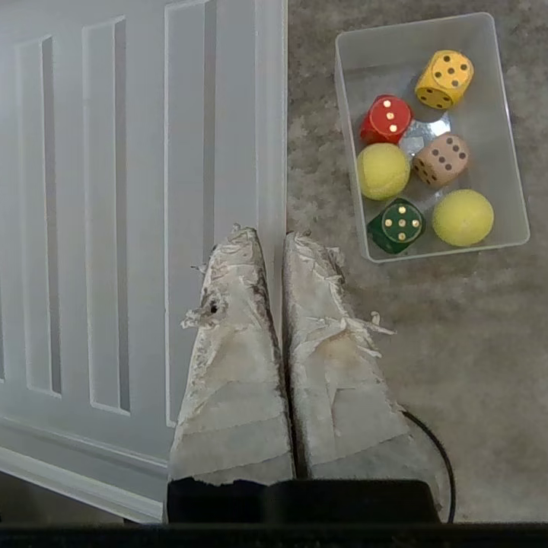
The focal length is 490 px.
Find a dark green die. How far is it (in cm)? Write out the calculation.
Position in the image: (397, 225)
Opposite edges: (376, 245), (417, 208)
Size in the image = sqrt((417 - 376)^2 + (245 - 208)^2) = 55 px
True size: about 6.3 cm
Depth = focal length * true size / size in the image = 490 * 6.3 / 55 = 56.1 cm
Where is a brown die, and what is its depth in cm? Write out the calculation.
Position in the image: (440, 160)
Opposite edges: (428, 144), (457, 176)
Size in the image = sqrt((457 - 428)^2 + (176 - 144)^2) = 43 px
True size: about 4.9 cm
Depth = focal length * true size / size in the image = 490 * 4.9 / 43 = 55.8 cm
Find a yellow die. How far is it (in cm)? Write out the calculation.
Position in the image: (444, 80)
Opposite edges: (425, 69), (465, 91)
Size in the image = sqrt((465 - 425)^2 + (91 - 69)^2) = 46 px
True size: about 5.3 cm
Depth = focal length * true size / size in the image = 490 * 5.3 / 46 = 56.5 cm
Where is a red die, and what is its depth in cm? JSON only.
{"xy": [386, 119], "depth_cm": 57.2}
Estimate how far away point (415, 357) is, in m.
0.613
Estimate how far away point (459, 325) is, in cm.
61.1
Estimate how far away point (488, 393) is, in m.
0.607
